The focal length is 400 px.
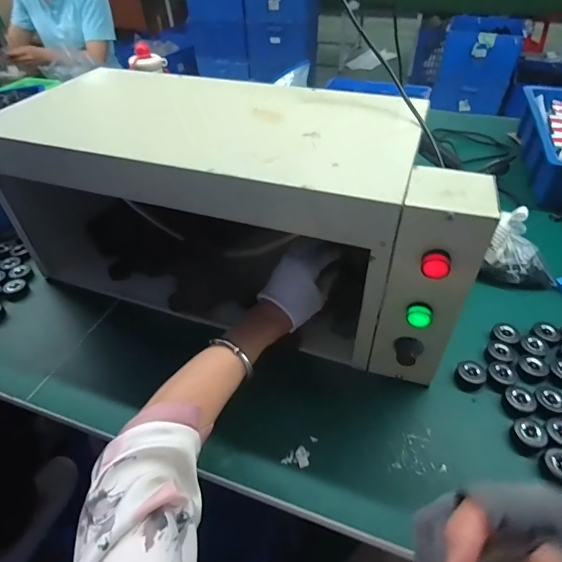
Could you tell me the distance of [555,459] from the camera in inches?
18.19

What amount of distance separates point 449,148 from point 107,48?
1425 millimetres

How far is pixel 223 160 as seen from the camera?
0.452 metres

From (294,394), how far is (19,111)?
56.9 cm

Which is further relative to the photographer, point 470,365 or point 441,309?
point 470,365

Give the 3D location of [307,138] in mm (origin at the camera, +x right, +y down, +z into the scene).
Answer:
(33, -179, 492)

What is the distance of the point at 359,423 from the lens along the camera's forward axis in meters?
0.533

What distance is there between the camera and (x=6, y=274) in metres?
0.715

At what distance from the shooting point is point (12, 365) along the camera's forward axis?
58.8cm

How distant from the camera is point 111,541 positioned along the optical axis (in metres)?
0.285

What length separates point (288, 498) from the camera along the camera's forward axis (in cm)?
47.2

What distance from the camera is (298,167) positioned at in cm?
44.2

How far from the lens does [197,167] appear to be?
0.440 m

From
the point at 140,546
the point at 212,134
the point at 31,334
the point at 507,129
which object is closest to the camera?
the point at 140,546

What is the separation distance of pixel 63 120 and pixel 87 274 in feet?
0.840

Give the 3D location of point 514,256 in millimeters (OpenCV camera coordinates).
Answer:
(391, -41, 664)

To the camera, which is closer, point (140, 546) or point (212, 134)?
point (140, 546)

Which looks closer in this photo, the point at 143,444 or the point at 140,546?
the point at 140,546

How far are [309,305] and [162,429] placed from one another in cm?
23.1

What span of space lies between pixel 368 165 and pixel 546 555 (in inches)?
14.16

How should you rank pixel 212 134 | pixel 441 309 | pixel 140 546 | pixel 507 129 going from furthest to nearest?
pixel 507 129, pixel 212 134, pixel 441 309, pixel 140 546

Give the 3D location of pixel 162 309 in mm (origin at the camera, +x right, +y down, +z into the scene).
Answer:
(-191, 46, 648)

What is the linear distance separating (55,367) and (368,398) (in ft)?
1.476
